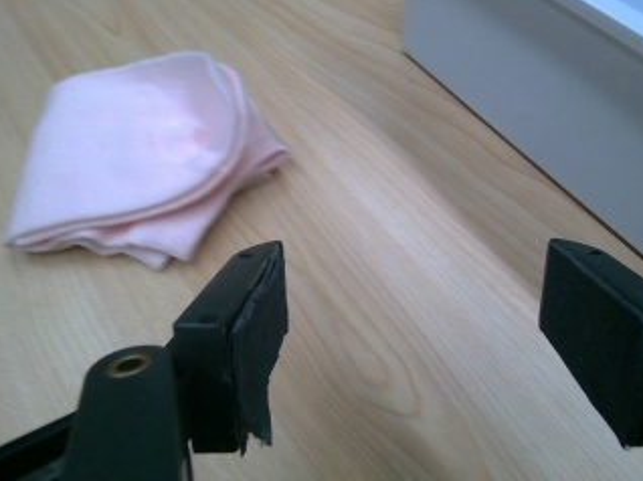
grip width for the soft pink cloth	9.4 centimeters.
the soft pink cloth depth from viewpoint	17.9 centimeters.
